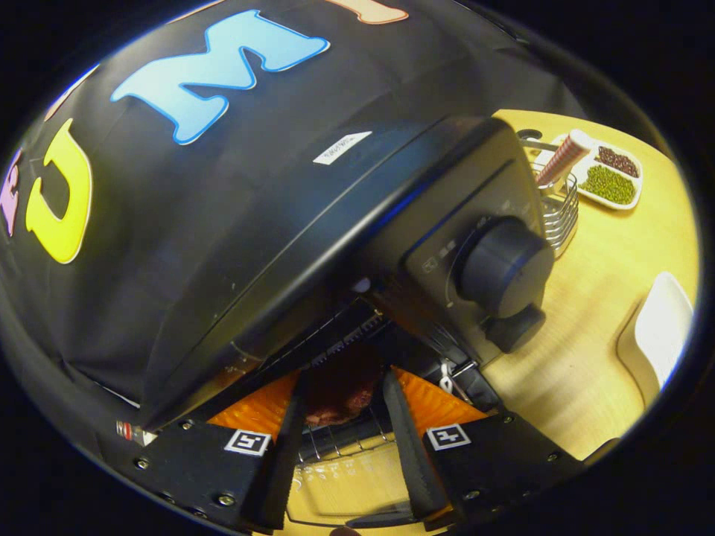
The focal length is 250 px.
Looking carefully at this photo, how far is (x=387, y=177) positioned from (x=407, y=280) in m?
0.034

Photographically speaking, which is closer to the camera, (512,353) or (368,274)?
(368,274)

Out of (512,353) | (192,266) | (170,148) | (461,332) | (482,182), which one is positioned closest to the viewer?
(482,182)

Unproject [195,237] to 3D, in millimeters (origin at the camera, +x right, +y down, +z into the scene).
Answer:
(-273, -62, 336)

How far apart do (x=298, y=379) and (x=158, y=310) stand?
17.63 inches

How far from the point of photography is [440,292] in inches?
3.03

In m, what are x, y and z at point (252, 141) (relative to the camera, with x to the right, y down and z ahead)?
(-0.158, -0.228, 0.299)

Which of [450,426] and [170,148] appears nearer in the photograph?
[450,426]

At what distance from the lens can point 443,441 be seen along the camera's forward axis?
0.057 m

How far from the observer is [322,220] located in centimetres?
7.4

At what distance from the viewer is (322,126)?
319 mm

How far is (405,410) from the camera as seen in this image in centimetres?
8.7

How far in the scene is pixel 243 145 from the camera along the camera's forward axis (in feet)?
0.974

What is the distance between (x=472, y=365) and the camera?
146 millimetres

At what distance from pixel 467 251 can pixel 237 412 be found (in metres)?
0.120

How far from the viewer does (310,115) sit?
0.304 m
